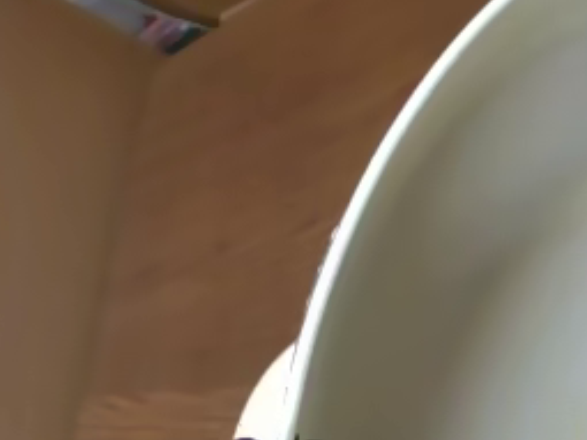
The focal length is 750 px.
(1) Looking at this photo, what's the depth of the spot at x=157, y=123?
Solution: Approximately 81.1 cm
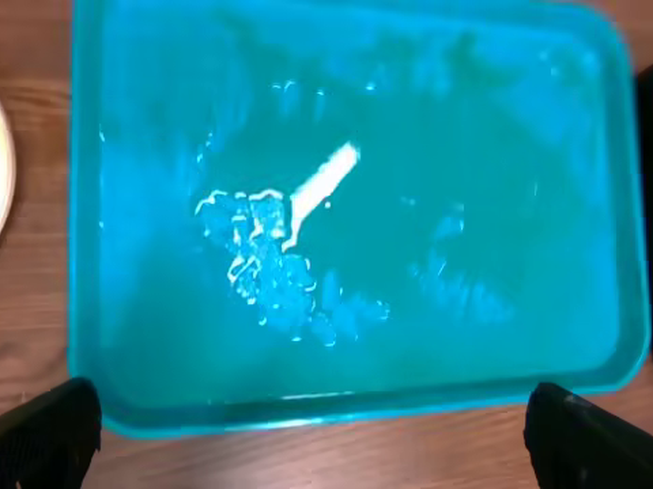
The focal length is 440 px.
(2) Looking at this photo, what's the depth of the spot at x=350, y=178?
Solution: Approximately 31.1 cm
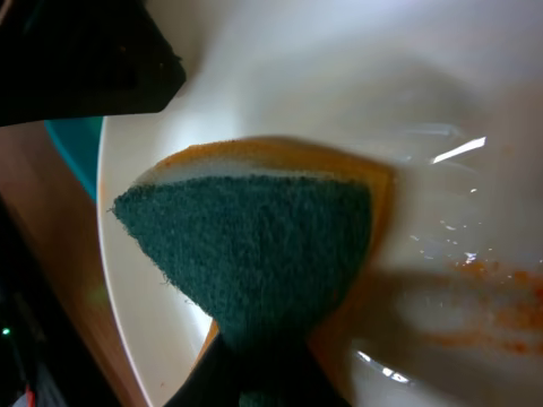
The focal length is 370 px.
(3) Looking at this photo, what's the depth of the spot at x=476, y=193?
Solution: Approximately 7.7 cm
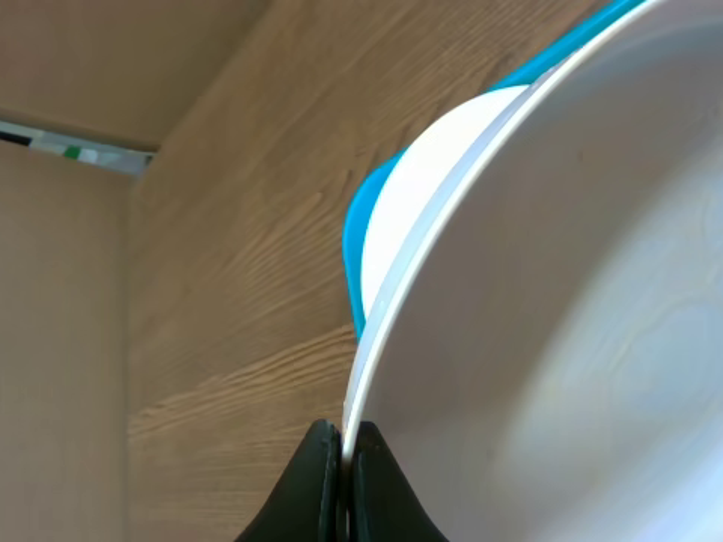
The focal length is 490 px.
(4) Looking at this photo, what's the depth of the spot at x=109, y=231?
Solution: Approximately 76.7 cm
